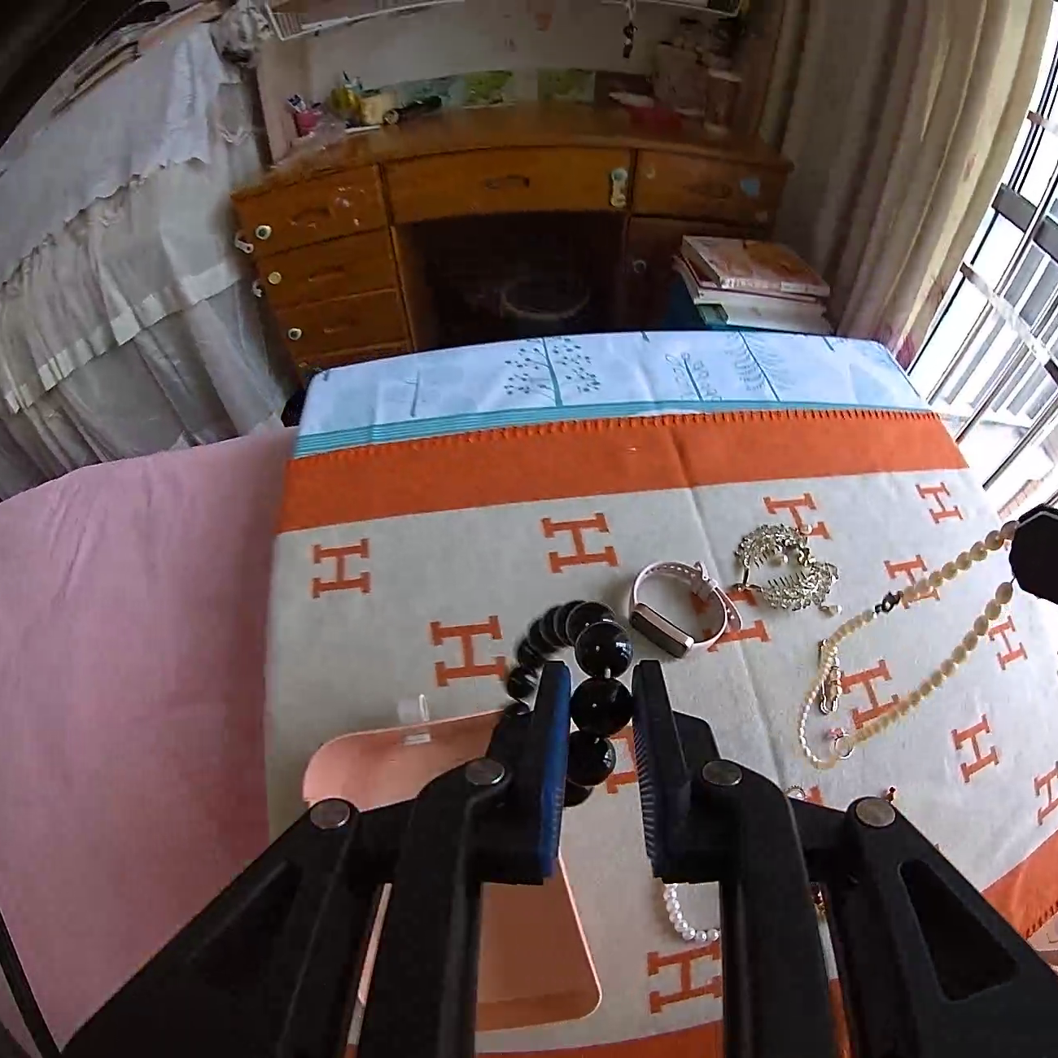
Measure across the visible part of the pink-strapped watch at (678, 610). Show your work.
Actual size ≈ 6.7 cm
Edge pixels: (648, 566), (704, 648)
Size in the image = √((704 - 648)² + (648 - 566)²) = 99 px
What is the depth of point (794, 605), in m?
0.33
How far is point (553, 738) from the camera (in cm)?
9.1
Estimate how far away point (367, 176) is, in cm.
69.1
